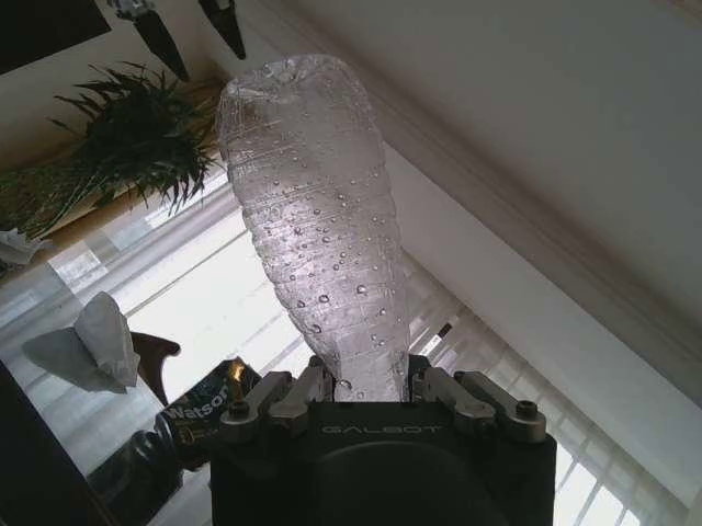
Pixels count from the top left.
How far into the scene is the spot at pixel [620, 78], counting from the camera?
Approximately 4.5 ft.
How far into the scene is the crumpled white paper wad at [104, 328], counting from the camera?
Approximately 1.3 ft.
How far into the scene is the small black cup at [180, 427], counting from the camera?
Approximately 1.2 ft.
